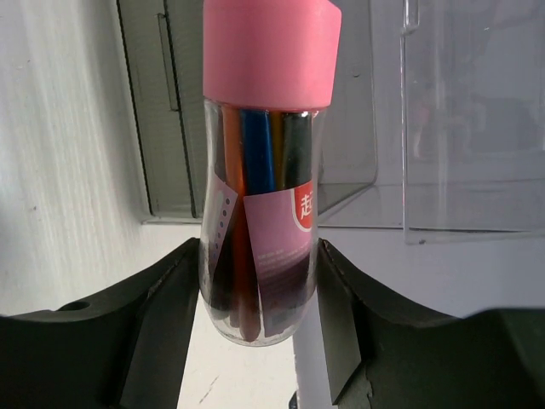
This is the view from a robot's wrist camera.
Estimate the true distance between pixel 293,73 and pixel 222,267. Give it in inches. Return JSON.
Answer:
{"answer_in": 2.8}
depth from camera for pixel 315,363
Give it in inches. Return JSON.
Answer:
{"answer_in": 23.5}
How far off is pixel 378,360 from pixel 315,363? Give it in inches. Return JSON.
Answer:
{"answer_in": 23.3}
What's the camera depth reading for pixel 293,73? Give it in inches. Return JSON.
Answer:
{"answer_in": 3.9}
So how far away from us is pixel 478,309 in this picture? Give it in inches. Return JSON.
Answer:
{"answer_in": 17.6}
What distance separates pixel 378,360 from the camera? Give it in inches. Return JSON.
Answer:
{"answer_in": 2.5}
Pixel 365,261 closer than 40in to the lens? Return JSON.
Answer:
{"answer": true}
